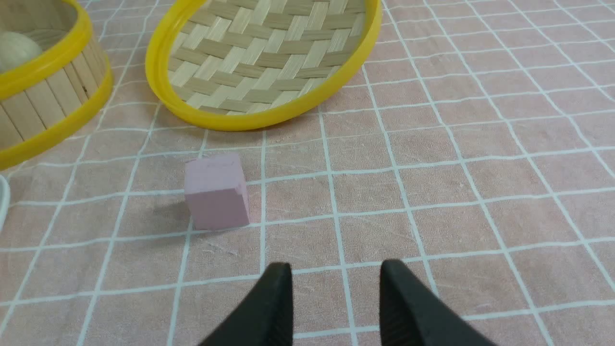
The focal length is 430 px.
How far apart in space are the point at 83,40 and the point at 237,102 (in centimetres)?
14.1

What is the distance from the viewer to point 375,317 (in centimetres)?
23.4

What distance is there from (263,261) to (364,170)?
0.103 meters

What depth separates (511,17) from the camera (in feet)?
1.583

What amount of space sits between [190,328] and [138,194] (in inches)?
4.76

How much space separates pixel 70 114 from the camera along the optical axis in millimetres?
368

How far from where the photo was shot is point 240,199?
269 millimetres

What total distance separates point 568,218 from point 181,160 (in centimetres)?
27.4

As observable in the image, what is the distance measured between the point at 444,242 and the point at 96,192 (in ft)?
0.806

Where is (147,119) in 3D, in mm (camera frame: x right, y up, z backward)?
(-148, 54, -383)

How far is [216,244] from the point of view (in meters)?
0.277

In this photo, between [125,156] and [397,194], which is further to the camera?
[125,156]

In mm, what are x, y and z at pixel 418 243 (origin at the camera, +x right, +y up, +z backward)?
(63, -39, -267)

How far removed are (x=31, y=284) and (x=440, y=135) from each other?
11.71 inches

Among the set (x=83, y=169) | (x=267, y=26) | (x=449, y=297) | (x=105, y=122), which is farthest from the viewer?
(x=267, y=26)

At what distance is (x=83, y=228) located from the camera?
0.295 meters

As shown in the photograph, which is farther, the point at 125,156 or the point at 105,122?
the point at 105,122

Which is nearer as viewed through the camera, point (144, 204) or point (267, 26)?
point (144, 204)

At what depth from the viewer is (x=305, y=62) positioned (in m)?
0.390

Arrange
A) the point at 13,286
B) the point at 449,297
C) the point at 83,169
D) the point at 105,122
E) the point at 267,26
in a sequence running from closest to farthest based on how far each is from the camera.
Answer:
the point at 449,297 → the point at 13,286 → the point at 83,169 → the point at 105,122 → the point at 267,26

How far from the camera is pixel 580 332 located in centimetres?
22.0

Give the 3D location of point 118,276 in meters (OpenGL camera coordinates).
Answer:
(-0.119, -0.058, -0.264)

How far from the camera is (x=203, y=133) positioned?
363mm
